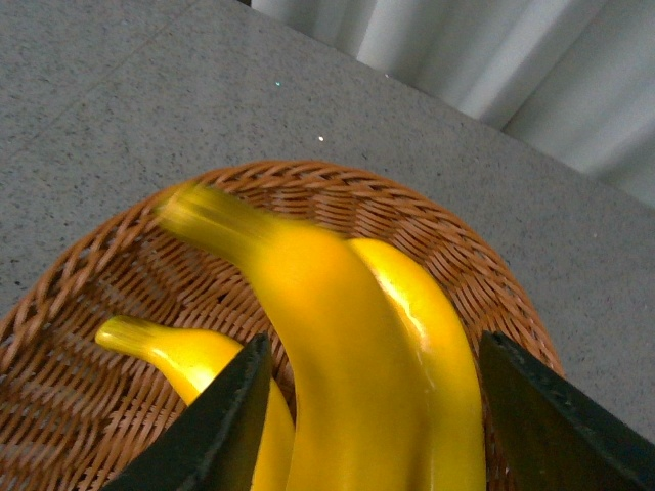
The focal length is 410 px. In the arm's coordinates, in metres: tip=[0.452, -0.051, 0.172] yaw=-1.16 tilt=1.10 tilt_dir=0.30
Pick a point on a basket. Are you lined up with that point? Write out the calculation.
Basket: pixel (85, 406)
Going straight down, the gripper lands at: (326, 379)
Error right in the picture ≈ -0.095 m
Error up in the picture ≈ 0.002 m
Picture right, in the arm's axes = (cos(yaw), sin(yaw)) = (cos(-1.16), sin(-1.16)) = (0.399, -0.917)
Picture up, in the arm's axes = (-sin(yaw), cos(yaw)) = (0.917, 0.399)
Move = error right × picture right + error up × picture up = -0.095 × (0.399, -0.917) + 0.002 × (0.917, 0.399) = (-0.036, 0.088) m
Target = tip + move = (0.452, -0.051) + (-0.036, 0.088) = (0.416, 0.037) m
Distance to move = √((-0.036)² + 0.088²) = 0.095 m
Lined up (within 0.02 m)? 0.095 ≥ 0.02, so no
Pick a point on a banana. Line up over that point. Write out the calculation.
Banana: pixel (189, 357)
Going straight down, the gripper lands at: (326, 379)
Error right in the picture ≈ -0.050 m
Error up in the picture ≈ 0.023 m
Picture right, in the arm's axes = (cos(yaw), sin(yaw)) = (cos(-1.16), sin(-1.16)) = (0.399, -0.917)
Picture up, in the arm's axes = (-sin(yaw), cos(yaw)) = (0.917, 0.399)
Move = error right × picture right + error up × picture up = -0.050 × (0.399, -0.917) + 0.023 × (0.917, 0.399) = (0.001, 0.055) m
Target = tip + move = (0.452, -0.051) + (0.001, 0.055) = (0.453, 0.004) m
Distance to move = √(0.001² + 0.055²) = 0.055 m
Lined up before moving (within 0.02 m)? 0.055 ≥ 0.02, so no
